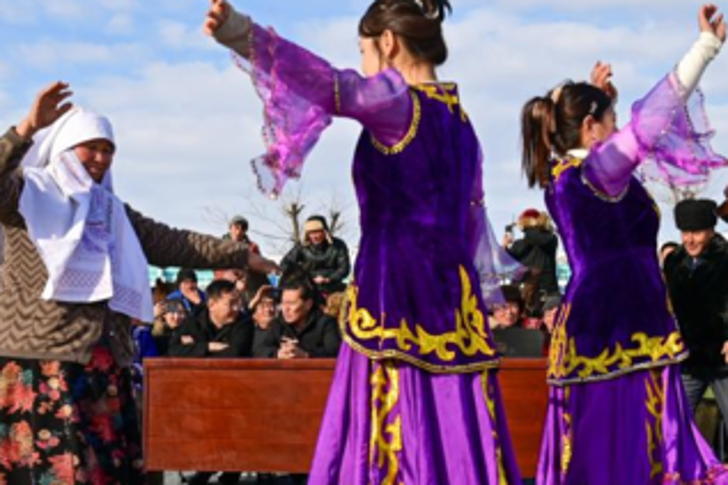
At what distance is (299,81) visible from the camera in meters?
3.95

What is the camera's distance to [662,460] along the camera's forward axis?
16.9 feet

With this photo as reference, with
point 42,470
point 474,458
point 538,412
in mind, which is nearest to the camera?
point 474,458

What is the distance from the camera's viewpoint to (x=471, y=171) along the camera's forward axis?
14.8 ft

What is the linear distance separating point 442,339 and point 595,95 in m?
1.57

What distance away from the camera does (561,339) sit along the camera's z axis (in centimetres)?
538

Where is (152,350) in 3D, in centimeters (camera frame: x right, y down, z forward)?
(-200, 102, 1310)

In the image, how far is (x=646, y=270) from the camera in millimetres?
5284

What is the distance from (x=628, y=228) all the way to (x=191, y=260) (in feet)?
5.73

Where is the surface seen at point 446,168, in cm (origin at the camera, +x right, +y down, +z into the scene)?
(26, -23, 439)

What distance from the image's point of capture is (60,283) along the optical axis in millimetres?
5091

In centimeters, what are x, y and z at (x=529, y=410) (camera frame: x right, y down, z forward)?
(118, 120, 995)

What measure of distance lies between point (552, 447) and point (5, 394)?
82.8 inches

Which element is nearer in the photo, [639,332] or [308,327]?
[639,332]

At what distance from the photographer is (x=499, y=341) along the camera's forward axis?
10.7m

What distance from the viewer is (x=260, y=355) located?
1156 cm

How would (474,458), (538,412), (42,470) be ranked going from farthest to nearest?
(538,412) > (42,470) > (474,458)

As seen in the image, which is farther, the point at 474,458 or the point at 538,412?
the point at 538,412

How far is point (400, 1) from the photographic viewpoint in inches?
177

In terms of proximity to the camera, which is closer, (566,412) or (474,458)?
(474,458)

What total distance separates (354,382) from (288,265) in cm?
898

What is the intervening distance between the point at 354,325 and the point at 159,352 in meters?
8.94

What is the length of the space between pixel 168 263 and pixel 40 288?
697 millimetres
